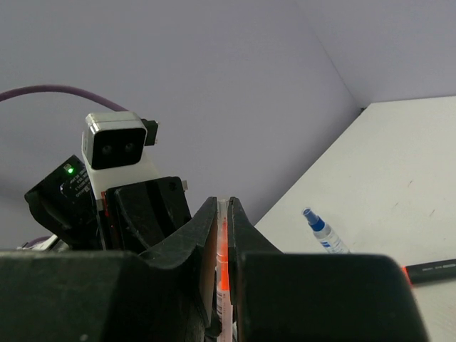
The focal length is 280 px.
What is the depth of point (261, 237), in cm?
9.1
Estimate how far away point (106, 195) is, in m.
0.21
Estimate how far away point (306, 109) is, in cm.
83.0
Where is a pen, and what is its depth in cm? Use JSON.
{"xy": [442, 270], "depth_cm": 36.8}
